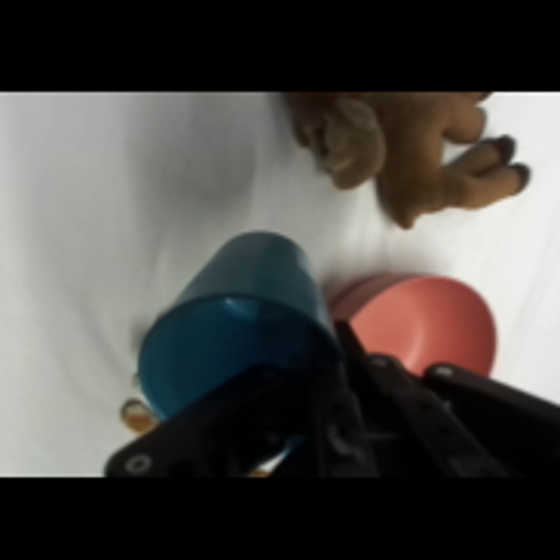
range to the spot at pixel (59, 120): 25.1 cm
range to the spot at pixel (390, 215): 34.9 cm
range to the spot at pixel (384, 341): 38.3 cm
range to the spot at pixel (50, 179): 25.8 cm
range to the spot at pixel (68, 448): 32.1 cm
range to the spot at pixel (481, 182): 31.0 cm
